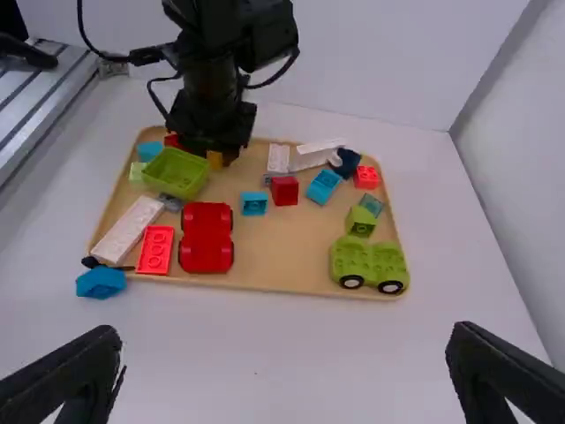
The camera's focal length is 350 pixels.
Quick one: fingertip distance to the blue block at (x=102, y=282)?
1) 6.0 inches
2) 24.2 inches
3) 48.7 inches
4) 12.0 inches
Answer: 4) 12.0 inches
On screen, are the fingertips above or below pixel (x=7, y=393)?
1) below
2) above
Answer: 2) above
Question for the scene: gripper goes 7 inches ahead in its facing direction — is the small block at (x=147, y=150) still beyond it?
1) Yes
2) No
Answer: 1) Yes
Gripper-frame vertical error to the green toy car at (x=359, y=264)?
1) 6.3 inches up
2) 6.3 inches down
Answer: 2) 6.3 inches down
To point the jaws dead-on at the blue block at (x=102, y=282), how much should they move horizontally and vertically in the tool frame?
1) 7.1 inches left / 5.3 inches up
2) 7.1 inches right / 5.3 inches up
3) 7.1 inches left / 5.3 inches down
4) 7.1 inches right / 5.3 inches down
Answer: 3) 7.1 inches left / 5.3 inches down
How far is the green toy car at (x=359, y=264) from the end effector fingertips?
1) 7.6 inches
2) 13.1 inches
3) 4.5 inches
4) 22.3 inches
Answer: 2) 13.1 inches
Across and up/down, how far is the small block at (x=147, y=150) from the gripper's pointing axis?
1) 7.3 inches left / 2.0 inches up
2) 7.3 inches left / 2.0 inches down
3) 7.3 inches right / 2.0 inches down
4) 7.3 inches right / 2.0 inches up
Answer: 2) 7.3 inches left / 2.0 inches down
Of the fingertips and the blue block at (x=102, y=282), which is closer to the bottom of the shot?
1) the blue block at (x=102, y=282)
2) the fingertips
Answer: 2) the fingertips
